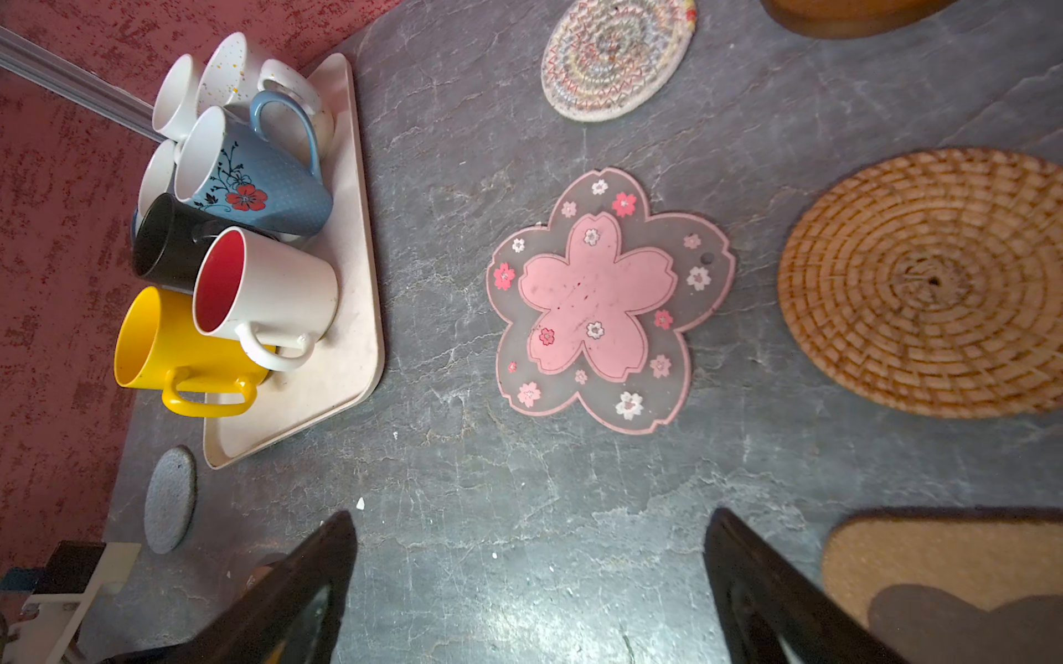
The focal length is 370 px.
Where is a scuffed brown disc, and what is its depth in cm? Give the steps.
Location: (920, 270)
Edge pixels: (920, 152), (920, 413)
Size in pixels = 413 − 152 = 261 px
Actual size ≈ 10.6 cm
Distance = focal length × actual size / size in pixels = 370 × 10.6 / 261 = 15.0 cm
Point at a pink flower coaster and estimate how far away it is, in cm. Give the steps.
Location: (603, 282)
Edge pixels: (555, 411), (643, 192)
Size in pixels = √((643 − 555)² + (411 − 192)²) = 236 px
Actual size ≈ 13.6 cm
Distance = focal length × actual size / size in pixels = 370 × 13.6 / 236 = 21.3 cm
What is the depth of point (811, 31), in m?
0.196
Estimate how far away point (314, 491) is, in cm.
32.0
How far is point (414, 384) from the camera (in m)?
0.288
